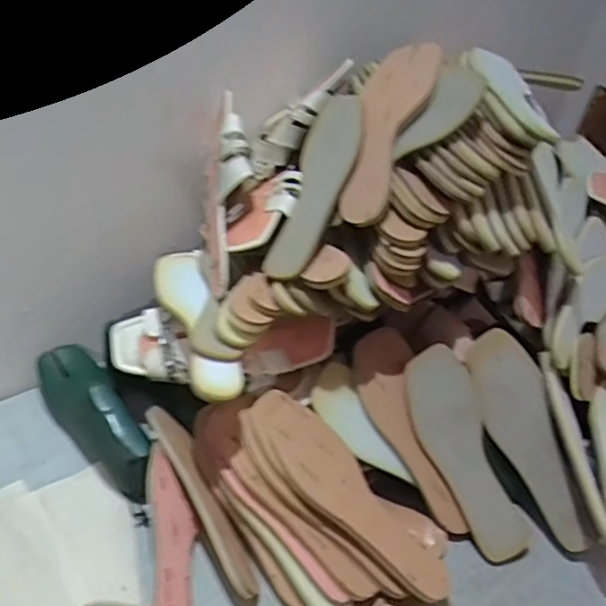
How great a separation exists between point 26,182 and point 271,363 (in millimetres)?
350

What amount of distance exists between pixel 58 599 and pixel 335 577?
0.272m

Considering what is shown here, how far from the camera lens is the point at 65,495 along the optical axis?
25.09 inches

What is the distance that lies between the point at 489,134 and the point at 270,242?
26.3cm

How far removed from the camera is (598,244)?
0.795m

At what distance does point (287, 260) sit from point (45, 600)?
411 mm

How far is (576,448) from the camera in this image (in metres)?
0.637

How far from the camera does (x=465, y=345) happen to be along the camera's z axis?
699 millimetres

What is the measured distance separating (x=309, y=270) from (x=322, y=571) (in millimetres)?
302

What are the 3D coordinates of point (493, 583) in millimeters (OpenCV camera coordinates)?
(202, 296, 604)

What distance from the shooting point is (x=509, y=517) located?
2.103 feet

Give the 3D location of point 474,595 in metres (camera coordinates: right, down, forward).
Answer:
(0.178, 0.304, 0.593)

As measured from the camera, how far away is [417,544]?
58.9cm

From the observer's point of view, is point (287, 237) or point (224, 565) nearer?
point (224, 565)

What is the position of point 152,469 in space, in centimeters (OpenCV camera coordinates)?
(-15.9, 17.6, 60.4)

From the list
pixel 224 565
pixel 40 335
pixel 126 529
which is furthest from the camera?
pixel 40 335

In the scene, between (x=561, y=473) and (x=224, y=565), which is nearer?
(x=224, y=565)

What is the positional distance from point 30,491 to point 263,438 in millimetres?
270

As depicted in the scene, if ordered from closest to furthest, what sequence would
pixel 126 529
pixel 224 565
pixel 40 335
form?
pixel 224 565, pixel 126 529, pixel 40 335

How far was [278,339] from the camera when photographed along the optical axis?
666mm

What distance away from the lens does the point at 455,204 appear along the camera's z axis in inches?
24.49

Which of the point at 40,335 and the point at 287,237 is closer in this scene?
the point at 287,237

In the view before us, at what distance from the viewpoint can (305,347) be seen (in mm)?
663
